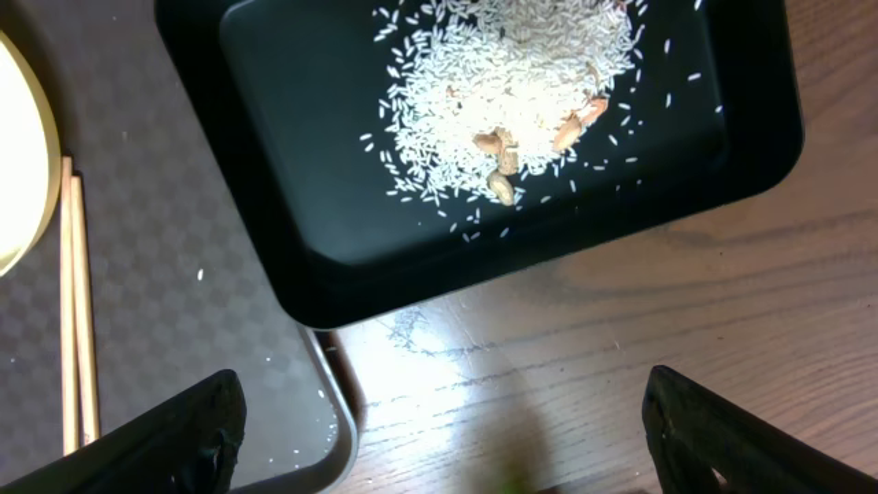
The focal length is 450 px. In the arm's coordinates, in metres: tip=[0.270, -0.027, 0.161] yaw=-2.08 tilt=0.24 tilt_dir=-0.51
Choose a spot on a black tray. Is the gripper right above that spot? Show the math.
Black tray: pixel (279, 59)
Spot straight below the gripper: (436, 250)
Offset right in the picture ≈ -0.085 m
Offset up in the picture ≈ 0.106 m
Picture right, in the arm's axes = (cos(yaw), sin(yaw)) = (cos(-2.08), sin(-2.08)) = (-0.487, -0.873)
Picture up, in the arm's axes = (-sin(yaw), cos(yaw)) = (0.873, -0.487)
Move = offset right × picture right + offset up × picture up = -0.085 × (-0.487, -0.873) + 0.106 × (0.873, -0.487) = (0.134, 0.023) m
Goal = tip + move = (0.270, -0.027) + (0.134, 0.023) = (0.404, -0.004) m
Length of the move = √(0.134² + 0.023²) = 0.136 m
Lined up (within 0.02 m)? 0.136 ≥ 0.02, so no
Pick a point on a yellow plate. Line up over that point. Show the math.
Yellow plate: pixel (29, 131)
Spot straight below the gripper: (436, 250)
Offset right in the picture ≈ -0.222 m
Offset up in the picture ≈ 0.067 m
Picture right, in the arm's axes = (cos(yaw), sin(yaw)) = (cos(-2.08), sin(-2.08)) = (-0.487, -0.873)
Picture up, in the arm's axes = (-sin(yaw), cos(yaw)) = (0.873, -0.487)
Move = offset right × picture right + offset up × picture up = -0.222 × (-0.487, -0.873) + 0.067 × (0.873, -0.487) = (0.167, 0.161) m
Goal = tip + move = (0.270, -0.027) + (0.167, 0.161) = (0.437, 0.134) m
Length of the move = √(0.167² + 0.161²) = 0.232 m
Lined up to begin with (within 0.02 m)? 0.232 ≥ 0.02, so no
